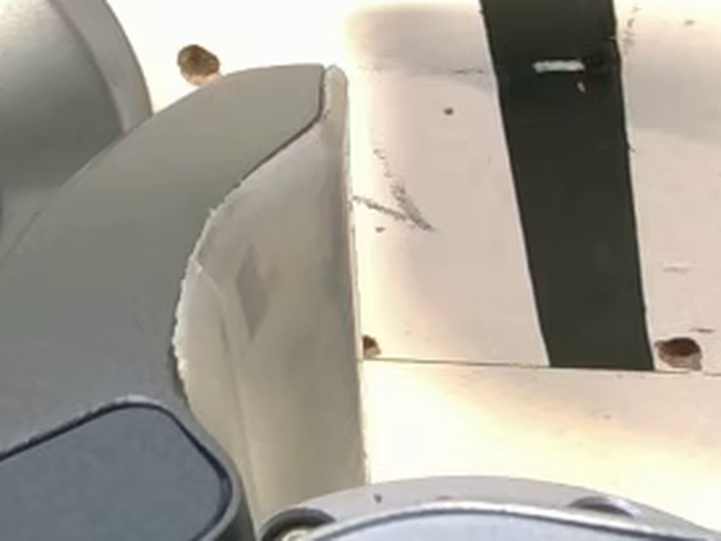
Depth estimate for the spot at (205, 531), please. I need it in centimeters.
7 cm.
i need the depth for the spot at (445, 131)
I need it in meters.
0.18 m.
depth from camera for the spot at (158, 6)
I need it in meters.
0.17 m.
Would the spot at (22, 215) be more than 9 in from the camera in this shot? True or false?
False.
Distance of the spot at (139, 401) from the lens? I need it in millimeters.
76 mm.
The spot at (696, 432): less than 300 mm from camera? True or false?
True.
